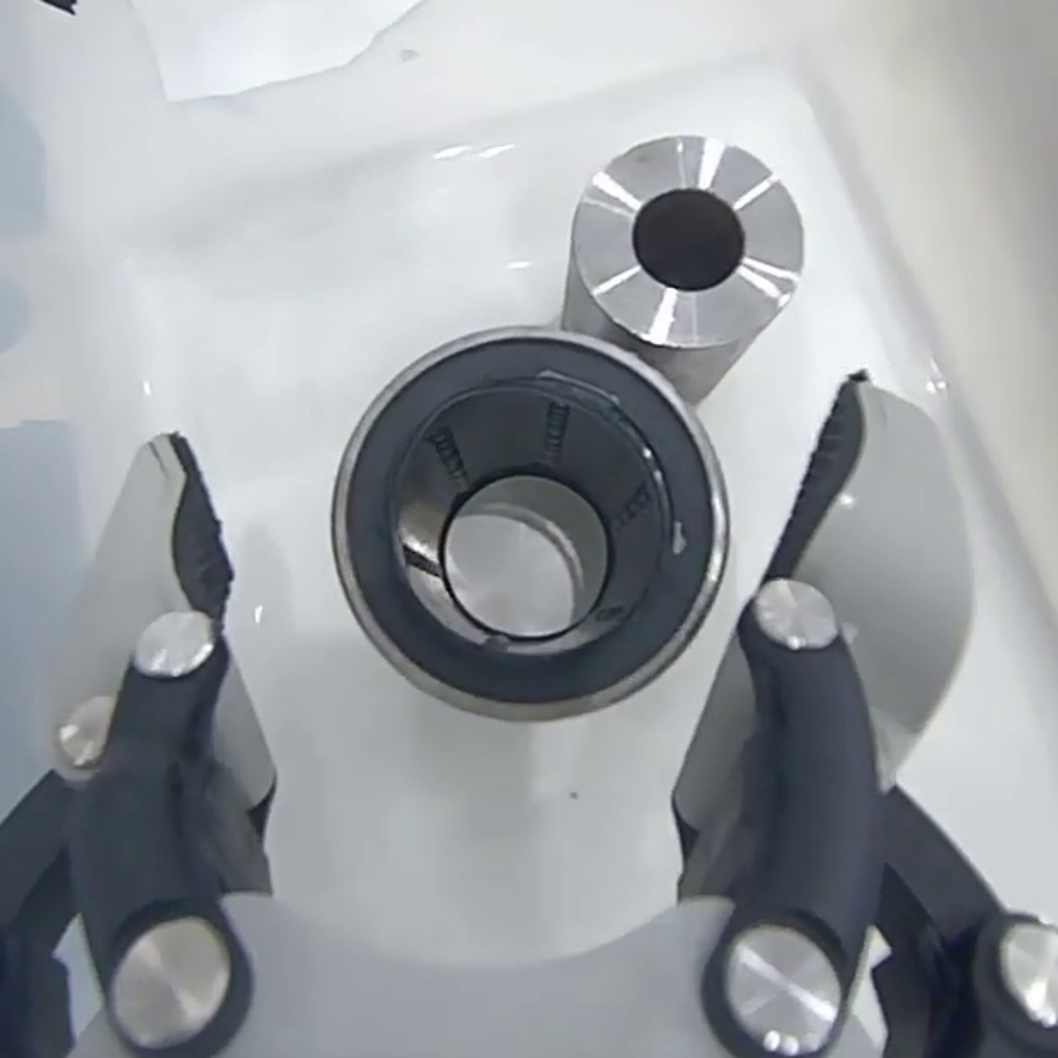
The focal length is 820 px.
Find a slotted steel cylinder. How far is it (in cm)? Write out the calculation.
Location: (687, 278)
Endpoints: (581, 194), (779, 312)
Span in pixels = sqrt((779 - 581)^2 + (312 - 194)^2) = 230 px
True span ≈ 3.8 cm
Depth = focal length * true span / span in pixels = 820 * 3.8 / 230 = 13.5 cm
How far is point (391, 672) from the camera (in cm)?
17.1
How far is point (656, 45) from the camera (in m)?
0.190
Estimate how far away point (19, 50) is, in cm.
14.4
